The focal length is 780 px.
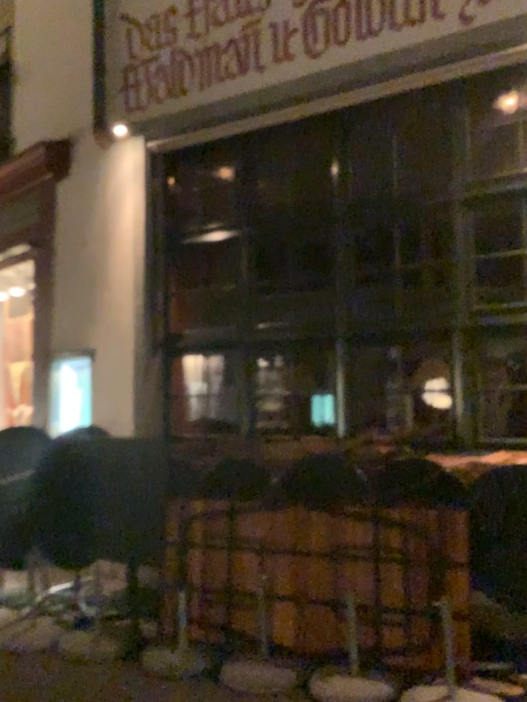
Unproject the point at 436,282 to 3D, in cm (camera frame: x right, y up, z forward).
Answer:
(110, 44, 500)

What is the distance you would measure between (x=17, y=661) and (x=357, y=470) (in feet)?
7.01

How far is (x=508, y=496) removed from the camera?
381 centimetres

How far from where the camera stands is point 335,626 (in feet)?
13.3

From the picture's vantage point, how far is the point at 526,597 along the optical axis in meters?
3.76

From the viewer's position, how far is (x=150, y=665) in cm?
417

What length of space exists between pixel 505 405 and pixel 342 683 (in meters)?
1.94

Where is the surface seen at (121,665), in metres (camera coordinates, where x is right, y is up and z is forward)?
(-0.75, -1.67, 4.20)

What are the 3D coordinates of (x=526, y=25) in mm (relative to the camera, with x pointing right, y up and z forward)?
(1544, 1906, 4578)

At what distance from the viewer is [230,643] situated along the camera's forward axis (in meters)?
4.29

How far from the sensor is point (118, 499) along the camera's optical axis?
501 centimetres

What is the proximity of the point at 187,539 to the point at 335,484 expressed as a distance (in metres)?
0.96

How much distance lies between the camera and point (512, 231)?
4.78 meters

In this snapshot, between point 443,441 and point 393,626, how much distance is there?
4.26ft

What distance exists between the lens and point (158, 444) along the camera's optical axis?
490 centimetres

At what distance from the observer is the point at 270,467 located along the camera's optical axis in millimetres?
4703
